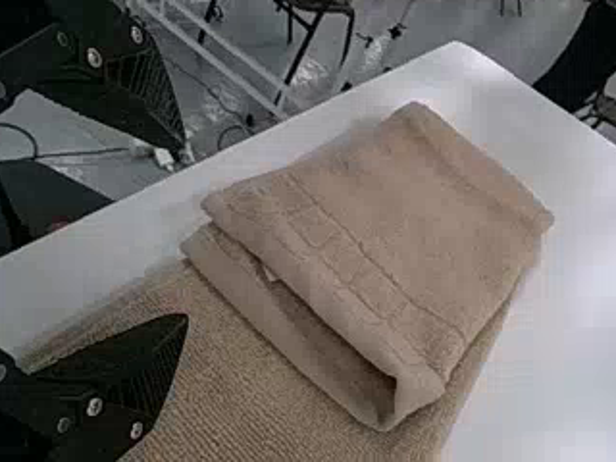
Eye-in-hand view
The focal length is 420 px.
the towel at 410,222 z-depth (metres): 0.31
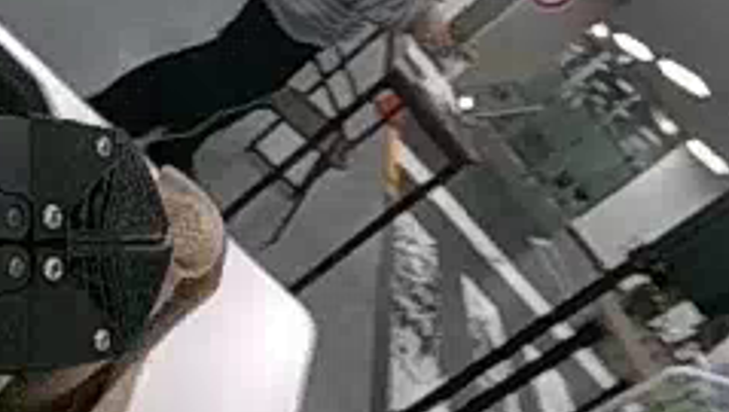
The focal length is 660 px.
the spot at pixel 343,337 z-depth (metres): 2.70
